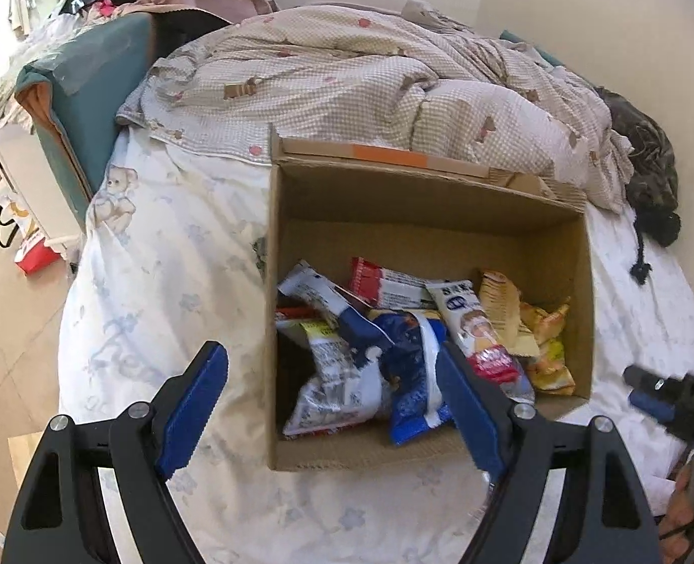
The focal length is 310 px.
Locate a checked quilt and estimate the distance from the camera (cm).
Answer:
[380, 89], 41.5 cm

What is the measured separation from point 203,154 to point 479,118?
0.418 meters

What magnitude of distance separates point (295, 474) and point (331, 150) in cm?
33.3

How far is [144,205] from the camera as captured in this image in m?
0.334

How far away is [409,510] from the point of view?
21.0cm

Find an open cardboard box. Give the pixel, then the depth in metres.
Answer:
(430, 225), 0.285 metres

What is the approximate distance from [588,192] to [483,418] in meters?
0.700

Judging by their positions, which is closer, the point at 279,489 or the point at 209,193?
the point at 279,489

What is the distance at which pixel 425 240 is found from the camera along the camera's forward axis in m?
0.291

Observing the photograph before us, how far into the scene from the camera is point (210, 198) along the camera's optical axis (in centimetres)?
35.7

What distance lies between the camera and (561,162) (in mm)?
377

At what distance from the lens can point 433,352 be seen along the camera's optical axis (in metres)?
0.196

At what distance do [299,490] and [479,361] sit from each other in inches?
6.76

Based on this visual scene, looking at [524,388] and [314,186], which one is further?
[524,388]

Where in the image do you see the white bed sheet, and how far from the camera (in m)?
(161,265), 0.292 m

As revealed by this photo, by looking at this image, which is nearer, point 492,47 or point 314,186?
point 314,186

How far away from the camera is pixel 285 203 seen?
214 millimetres

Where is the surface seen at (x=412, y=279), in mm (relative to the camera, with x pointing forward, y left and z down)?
(260, -56, -1)

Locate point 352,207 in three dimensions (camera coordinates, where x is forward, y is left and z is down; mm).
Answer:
(240, -5, -59)

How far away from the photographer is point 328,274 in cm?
26.6
